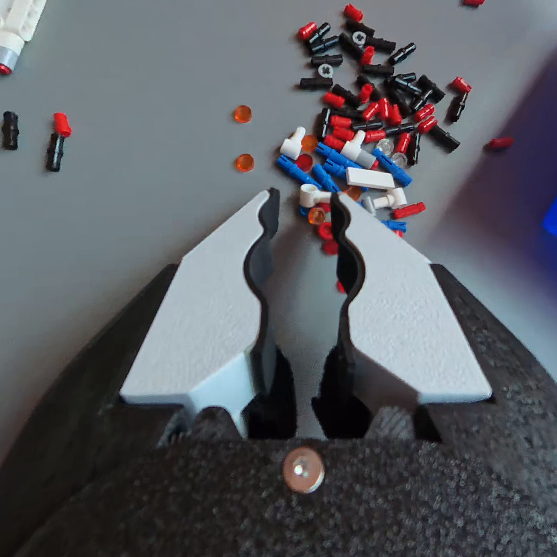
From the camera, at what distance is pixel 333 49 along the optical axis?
6.46 inches

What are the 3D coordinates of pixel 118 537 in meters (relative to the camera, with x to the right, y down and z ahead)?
(-0.019, 0.032, 0.050)

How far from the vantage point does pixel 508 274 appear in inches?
6.18

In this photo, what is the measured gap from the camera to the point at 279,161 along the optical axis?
15.6 centimetres

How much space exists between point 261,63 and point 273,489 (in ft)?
0.58

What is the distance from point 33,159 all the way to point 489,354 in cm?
18.7

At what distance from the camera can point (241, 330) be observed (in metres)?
0.08

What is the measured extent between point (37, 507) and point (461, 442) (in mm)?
64

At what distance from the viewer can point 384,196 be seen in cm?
15.9

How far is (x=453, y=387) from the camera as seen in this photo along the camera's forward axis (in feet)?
0.21

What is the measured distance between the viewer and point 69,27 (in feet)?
0.53

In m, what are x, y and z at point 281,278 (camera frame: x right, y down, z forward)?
(0.003, -0.001, 0.155)

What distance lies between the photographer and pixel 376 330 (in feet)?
0.25

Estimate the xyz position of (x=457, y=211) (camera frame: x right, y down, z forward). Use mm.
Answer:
(89, -34, 159)

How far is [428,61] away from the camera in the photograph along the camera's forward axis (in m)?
0.17
